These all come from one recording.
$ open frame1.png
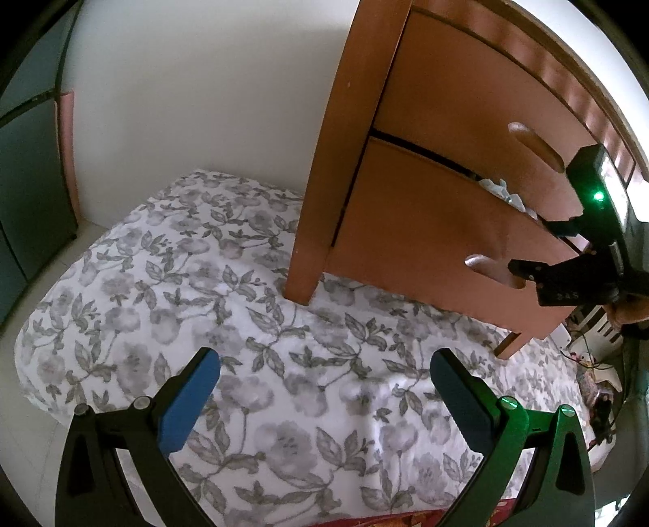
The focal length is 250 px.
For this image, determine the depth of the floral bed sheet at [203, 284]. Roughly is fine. 37 cm
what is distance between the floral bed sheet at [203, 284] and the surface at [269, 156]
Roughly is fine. 43 cm
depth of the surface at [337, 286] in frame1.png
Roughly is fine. 43 cm
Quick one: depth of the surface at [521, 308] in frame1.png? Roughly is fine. 30 cm
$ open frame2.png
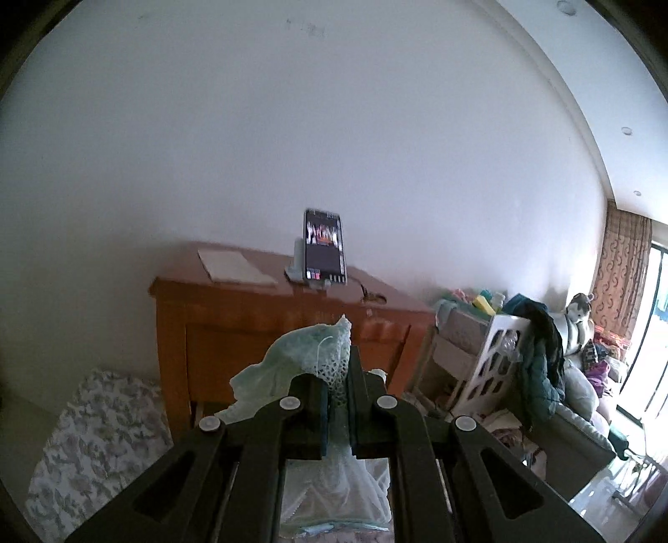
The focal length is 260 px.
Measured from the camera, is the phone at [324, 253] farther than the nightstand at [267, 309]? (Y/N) Y
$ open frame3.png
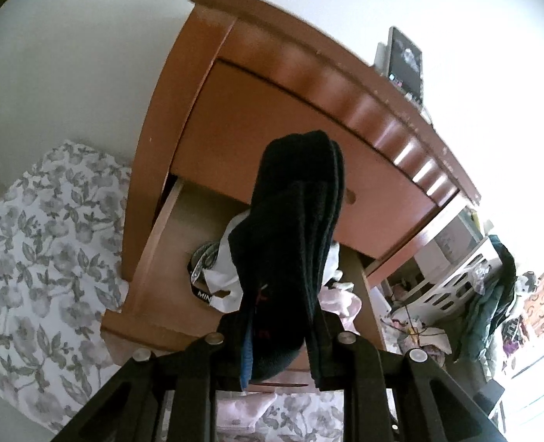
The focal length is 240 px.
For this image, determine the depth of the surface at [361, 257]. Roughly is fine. 45 cm
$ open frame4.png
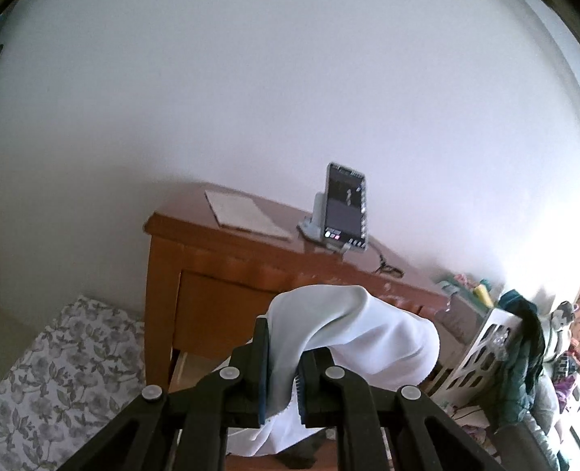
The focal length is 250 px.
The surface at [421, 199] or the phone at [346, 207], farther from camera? the surface at [421, 199]
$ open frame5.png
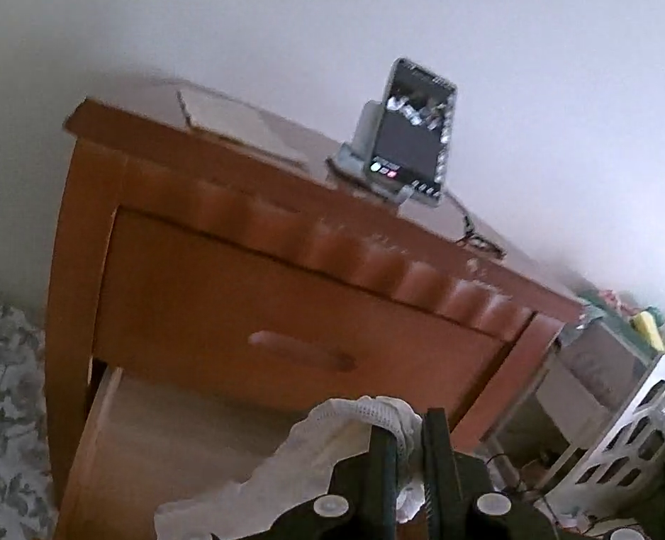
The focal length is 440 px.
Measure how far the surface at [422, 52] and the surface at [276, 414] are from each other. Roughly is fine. 58 cm
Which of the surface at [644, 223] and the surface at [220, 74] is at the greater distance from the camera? the surface at [644, 223]
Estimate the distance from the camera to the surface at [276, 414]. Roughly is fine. 54 cm
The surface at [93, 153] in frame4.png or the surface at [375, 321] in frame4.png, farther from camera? the surface at [93, 153] in frame4.png
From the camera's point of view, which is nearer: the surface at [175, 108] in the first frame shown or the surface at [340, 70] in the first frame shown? the surface at [340, 70] in the first frame shown
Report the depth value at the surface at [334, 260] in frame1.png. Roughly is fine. 31 cm
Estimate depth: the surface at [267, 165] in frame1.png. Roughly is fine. 63 cm
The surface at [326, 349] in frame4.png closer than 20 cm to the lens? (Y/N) Y
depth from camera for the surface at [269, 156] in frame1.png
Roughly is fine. 62 cm
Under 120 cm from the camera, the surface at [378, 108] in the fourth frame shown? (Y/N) Y
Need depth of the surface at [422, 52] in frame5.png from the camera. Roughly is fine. 63 cm
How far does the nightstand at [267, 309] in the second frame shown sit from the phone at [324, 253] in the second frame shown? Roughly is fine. 15 cm
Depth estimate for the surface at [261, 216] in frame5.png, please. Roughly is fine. 32 cm
